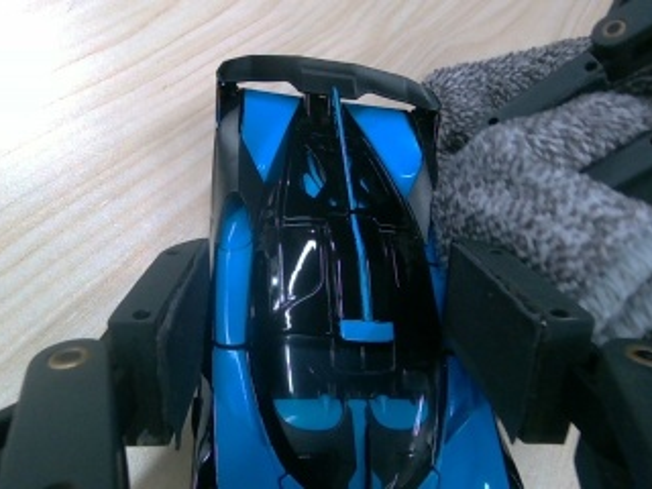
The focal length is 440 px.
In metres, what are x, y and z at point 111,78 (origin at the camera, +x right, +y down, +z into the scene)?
(-0.080, -0.062, 0.157)

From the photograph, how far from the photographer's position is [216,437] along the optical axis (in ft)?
0.27

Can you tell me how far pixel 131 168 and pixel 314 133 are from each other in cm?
6.3

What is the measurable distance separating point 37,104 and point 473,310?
151 millimetres

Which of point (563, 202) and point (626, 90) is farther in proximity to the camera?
point (626, 90)

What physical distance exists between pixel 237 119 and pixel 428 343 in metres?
0.07

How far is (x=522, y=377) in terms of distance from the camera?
7.1 cm

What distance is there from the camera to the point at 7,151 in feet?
0.43

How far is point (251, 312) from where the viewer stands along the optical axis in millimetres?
95

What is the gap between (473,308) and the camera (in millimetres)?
85

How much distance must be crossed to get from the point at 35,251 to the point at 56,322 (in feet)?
0.08

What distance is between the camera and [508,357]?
0.245 feet

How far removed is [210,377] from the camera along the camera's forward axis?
0.08m

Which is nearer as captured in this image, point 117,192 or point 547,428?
point 547,428

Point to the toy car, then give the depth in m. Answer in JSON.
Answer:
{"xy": [329, 296], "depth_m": 0.101}

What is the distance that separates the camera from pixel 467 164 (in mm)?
118

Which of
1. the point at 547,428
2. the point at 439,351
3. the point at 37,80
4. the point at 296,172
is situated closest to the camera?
the point at 547,428

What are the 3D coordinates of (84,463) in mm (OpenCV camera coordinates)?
(-25, 23, 44)
